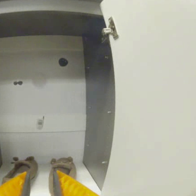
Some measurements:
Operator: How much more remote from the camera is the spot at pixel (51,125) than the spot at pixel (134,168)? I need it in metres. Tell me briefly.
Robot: The gap is 0.286 m.
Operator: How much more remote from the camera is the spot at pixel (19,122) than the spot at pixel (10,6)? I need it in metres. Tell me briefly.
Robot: The gap is 0.244 m.
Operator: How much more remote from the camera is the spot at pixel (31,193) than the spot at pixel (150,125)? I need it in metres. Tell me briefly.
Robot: The gap is 0.079 m.
